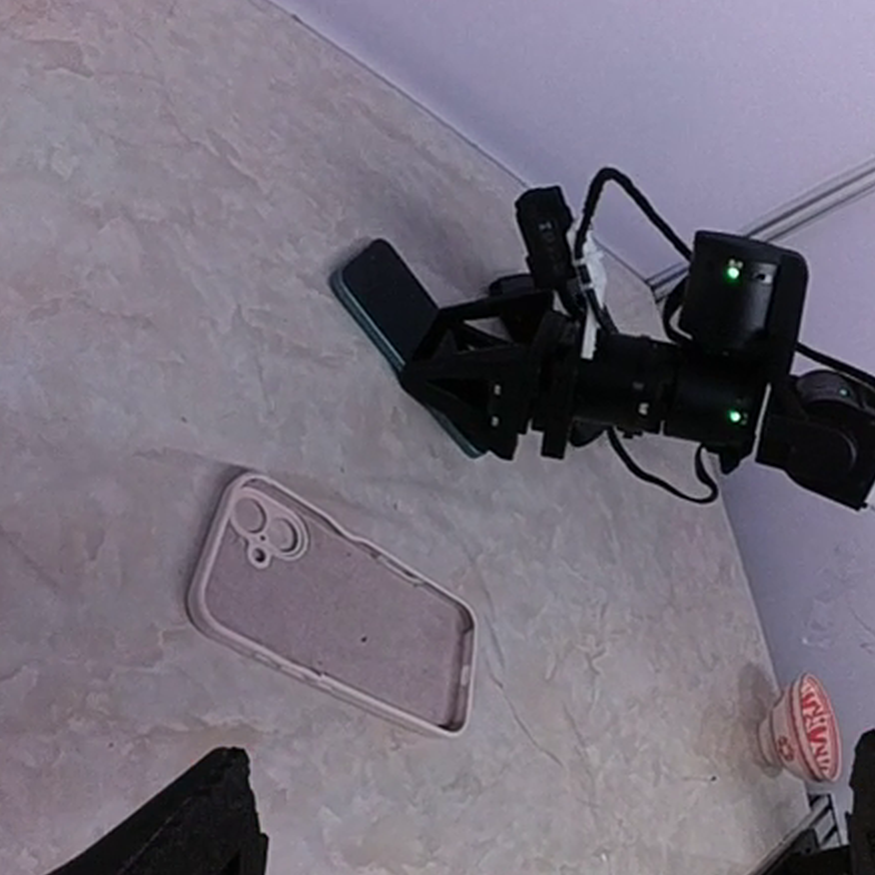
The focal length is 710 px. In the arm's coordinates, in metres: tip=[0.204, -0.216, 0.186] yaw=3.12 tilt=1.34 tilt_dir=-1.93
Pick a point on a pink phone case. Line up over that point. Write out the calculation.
Pink phone case: at (305, 597)
Where the gripper would land: (106, 821)
Error right in the picture: about 0.064 m
Error up in the picture: about 0.116 m
Picture right, in the arm's axes = (cos(yaw), sin(yaw)) = (cos(3.12), sin(3.12)) = (-1.000, 0.022)
Picture up, in the arm's axes = (-sin(yaw), cos(yaw)) = (-0.022, -1.000)
Move = error right * picture right + error up * picture up = 0.064 * (-1.000, 0.022) + 0.116 * (-0.022, -1.000) = (-0.067, -0.115) m
Target = tip + move = (0.204, -0.216) + (-0.067, -0.115) = (0.137, -0.331) m
Distance to move = sqrt((-0.067)^2 + (-0.115)^2) = 0.133 m
Lined up before the move (within 0.02 m)? 0.133 >= 0.02, so no
